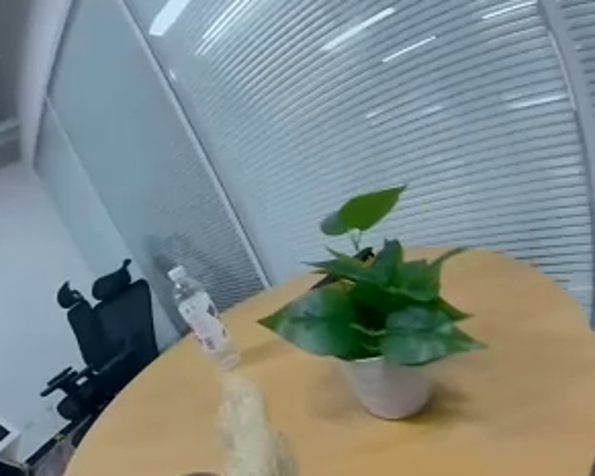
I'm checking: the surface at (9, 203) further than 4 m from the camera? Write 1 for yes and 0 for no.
0
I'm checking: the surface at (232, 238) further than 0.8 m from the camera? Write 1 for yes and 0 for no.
1
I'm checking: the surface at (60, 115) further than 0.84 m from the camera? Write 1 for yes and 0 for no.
1
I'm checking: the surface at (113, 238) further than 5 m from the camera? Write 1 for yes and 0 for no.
0
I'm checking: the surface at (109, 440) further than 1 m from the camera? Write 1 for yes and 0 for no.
0
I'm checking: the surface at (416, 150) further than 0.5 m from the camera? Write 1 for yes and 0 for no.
1
